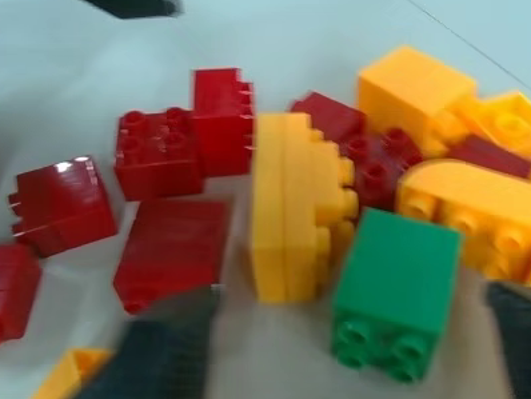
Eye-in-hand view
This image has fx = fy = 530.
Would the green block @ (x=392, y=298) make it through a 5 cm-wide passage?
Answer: Yes.
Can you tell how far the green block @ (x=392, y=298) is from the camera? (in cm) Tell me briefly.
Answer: The green block @ (x=392, y=298) appears at a camera distance of 14 cm.
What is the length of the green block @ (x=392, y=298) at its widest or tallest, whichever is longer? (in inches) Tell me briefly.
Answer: Lengthwise, the green block @ (x=392, y=298) comes in at around 2 in.
